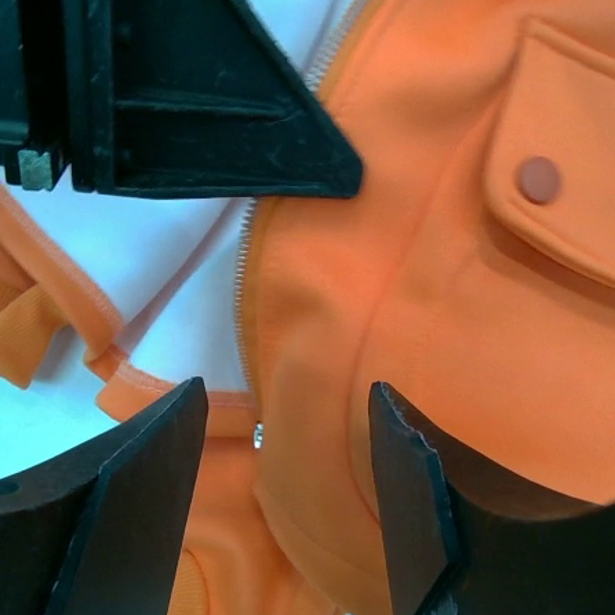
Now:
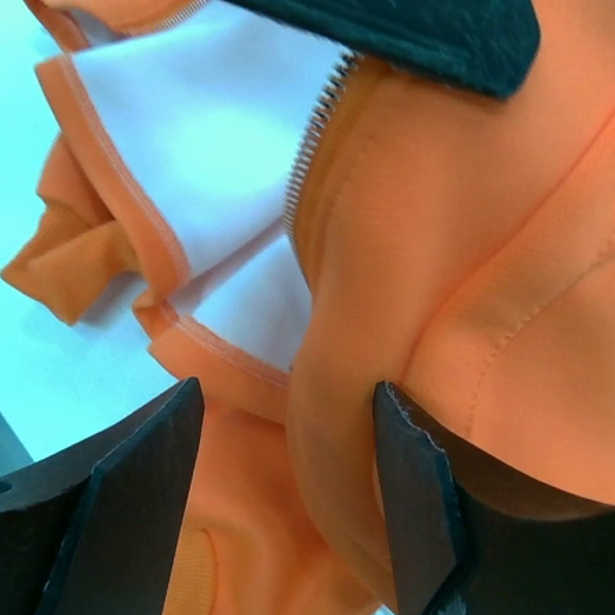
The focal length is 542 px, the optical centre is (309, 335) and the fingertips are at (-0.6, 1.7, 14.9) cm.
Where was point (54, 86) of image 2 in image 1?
out of view
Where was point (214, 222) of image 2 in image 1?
[133, 267]
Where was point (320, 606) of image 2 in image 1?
[302, 611]
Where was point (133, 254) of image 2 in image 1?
[62, 311]
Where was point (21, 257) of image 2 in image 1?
out of view
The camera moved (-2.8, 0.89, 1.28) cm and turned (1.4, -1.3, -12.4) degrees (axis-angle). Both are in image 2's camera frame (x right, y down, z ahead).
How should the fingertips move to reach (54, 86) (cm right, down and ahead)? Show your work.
Same point in image 1: out of view, so can't triangulate
Estimated depth ~ 27.5 cm
Right of the camera ~ -13.1 cm
Down from the camera ~ -12.8 cm
From the fingertips = (right, down, depth) - fingertips = (-13.1, -12.8, 27.5) - (-0.6, 1.7, 14.9) = (-12.5, -14.5, 12.6) cm
If I closed now, would that point be between the fingertips? no
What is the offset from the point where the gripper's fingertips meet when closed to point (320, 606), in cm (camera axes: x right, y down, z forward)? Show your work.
Same point in image 1: (302, 611)
Lens distortion: small
Corrected for the turn = (302, 611) rotated by (-1.4, 1.3, 12.4) degrees = (253, 621)
Parallax in x = 253 - 320 = -67 px
Pixels from centre = 253 - 309 = -56 px
Depth = (focal length * move right - pixels from centre * move ahead) / parallax = (542 * (-2.8) - (-56) * 1.28) / (-67) = (-1517.6 - (-71.68)) / (-67) = -1445.92 / (-67) = 21.6 cm
Right of the camera = (x - centre x) * depth / focal length = (320 - 309) * 21.6 / 542 = 0.4 cm
Down from the camera = (y - centre y) * depth / focal length = (606 - 335) * 21.6 / 542 = 10.8 cm
From the fingertips = (right, down, depth) - fingertips = (0.4, 10.8, 21.6) - (-0.6, 1.7, 14.9) = (1.0, 9.1, 6.7) cm
If I closed now, would that point be between the fingertips? no
